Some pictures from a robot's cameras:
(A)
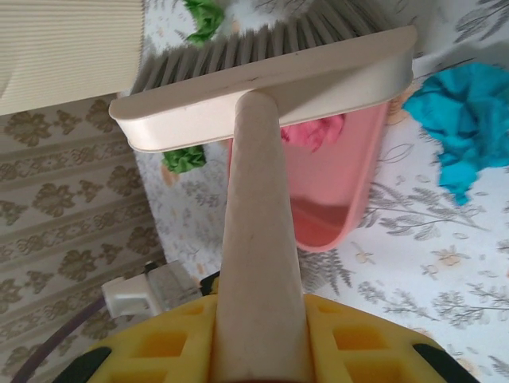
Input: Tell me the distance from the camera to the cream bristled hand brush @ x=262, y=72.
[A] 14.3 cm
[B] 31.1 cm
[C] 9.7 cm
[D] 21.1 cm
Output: A
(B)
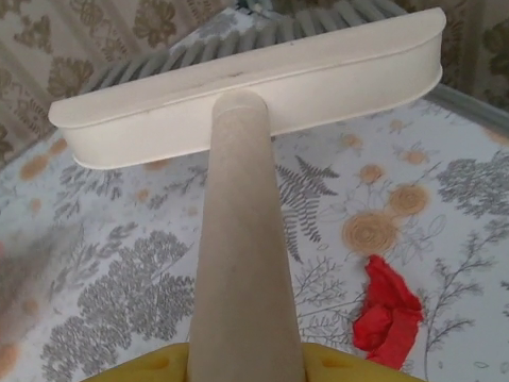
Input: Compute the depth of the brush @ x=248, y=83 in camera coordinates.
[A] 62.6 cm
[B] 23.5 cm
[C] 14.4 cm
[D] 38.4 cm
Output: C
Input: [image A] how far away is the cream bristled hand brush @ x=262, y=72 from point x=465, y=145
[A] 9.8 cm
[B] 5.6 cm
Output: A
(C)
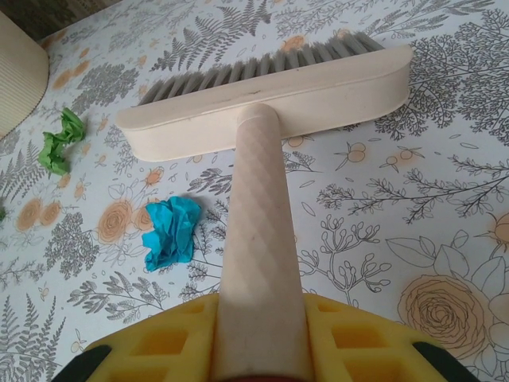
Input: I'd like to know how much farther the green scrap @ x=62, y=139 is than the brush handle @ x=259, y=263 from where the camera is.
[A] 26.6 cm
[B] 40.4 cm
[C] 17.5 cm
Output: A
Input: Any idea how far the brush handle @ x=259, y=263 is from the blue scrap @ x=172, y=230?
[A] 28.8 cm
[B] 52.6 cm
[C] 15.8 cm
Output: C
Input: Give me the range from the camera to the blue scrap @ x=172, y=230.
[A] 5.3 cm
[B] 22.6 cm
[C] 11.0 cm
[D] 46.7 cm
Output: B
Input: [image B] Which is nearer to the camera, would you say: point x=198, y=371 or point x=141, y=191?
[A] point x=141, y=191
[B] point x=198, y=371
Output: B
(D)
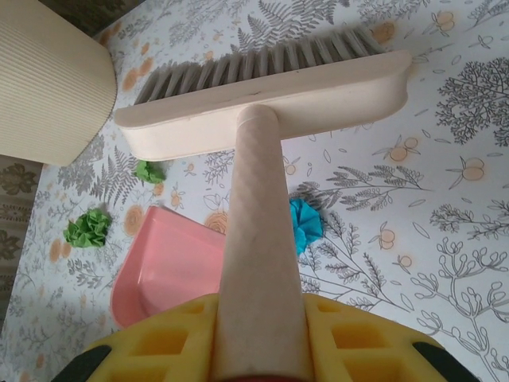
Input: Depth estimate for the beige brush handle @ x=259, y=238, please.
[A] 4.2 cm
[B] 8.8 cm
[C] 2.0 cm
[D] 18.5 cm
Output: B
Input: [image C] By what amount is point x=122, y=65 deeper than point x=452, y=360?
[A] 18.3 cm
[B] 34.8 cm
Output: B
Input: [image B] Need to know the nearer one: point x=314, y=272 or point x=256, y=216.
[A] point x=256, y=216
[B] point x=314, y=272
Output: A
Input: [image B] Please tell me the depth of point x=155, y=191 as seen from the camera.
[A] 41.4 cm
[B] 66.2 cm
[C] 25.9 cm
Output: A
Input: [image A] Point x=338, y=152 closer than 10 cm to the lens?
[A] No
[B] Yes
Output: A
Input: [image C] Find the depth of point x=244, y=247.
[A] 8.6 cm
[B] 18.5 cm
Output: A
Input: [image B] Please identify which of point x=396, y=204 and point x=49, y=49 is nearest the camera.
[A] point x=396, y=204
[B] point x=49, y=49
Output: A
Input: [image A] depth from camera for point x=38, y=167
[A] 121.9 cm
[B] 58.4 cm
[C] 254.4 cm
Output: B
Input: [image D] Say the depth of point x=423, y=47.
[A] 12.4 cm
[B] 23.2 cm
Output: B
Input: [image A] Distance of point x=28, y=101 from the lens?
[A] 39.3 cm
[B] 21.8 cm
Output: A
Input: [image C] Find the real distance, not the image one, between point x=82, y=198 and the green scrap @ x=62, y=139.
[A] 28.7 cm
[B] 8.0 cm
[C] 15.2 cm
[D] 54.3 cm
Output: B
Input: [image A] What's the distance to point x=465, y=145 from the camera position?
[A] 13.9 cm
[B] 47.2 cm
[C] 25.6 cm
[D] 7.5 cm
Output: A
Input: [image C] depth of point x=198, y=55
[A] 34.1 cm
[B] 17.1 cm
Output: A
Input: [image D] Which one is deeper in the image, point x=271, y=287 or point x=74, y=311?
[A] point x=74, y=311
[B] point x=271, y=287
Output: A
